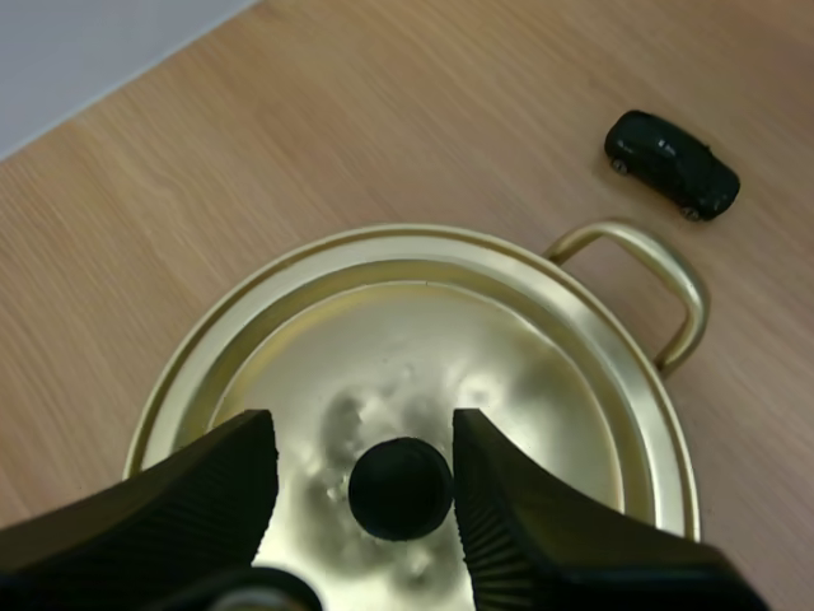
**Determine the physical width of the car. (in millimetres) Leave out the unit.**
30

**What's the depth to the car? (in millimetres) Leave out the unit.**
236

